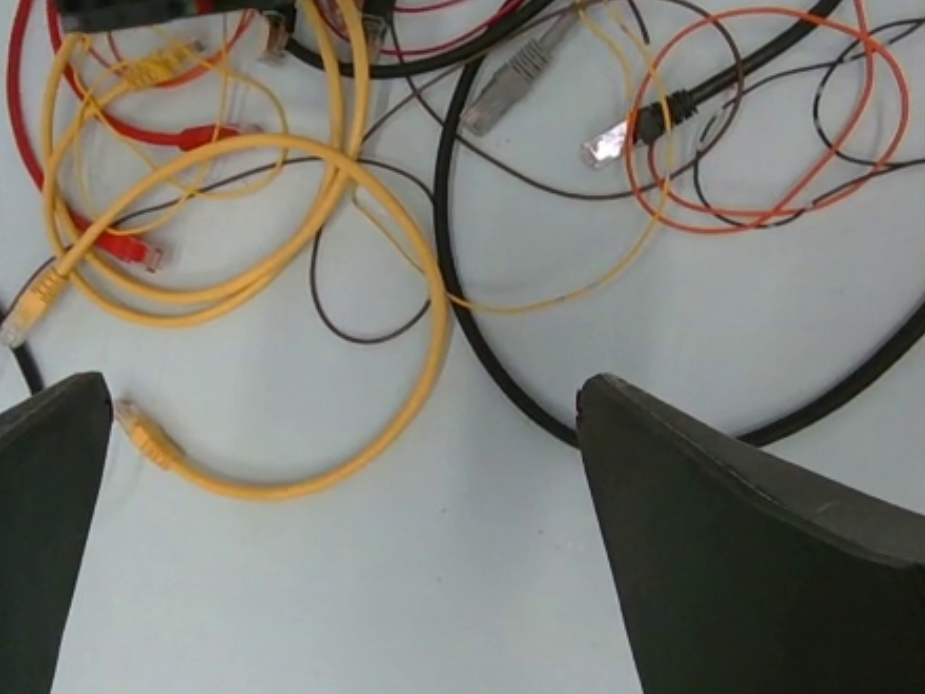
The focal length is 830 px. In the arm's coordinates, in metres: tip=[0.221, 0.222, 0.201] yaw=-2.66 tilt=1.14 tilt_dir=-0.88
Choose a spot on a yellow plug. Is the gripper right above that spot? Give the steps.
Yellow plug: at (144, 432)
Where the gripper would land: (546, 432)
Gap right in the image ≈ -0.180 m
Gap up in the image ≈ 0.004 m
Image right, in the arm's axes = (cos(yaw), sin(yaw)) = (cos(-2.66), sin(-2.66)) = (-0.886, -0.463)
Image up, in the arm's axes = (-sin(yaw), cos(yaw)) = (0.463, -0.886)
Move = gap right × image right + gap up × image up = -0.180 × (-0.886, -0.463) + 0.004 × (0.463, -0.886) = (0.161, 0.080) m
New position = tip + move = (0.221, 0.222) + (0.161, 0.080) = (0.382, 0.302) m
Distance to move = √(0.161² + 0.080²) = 0.180 m
Lined up (within 0.02 m)? 0.180 ≥ 0.02, so no
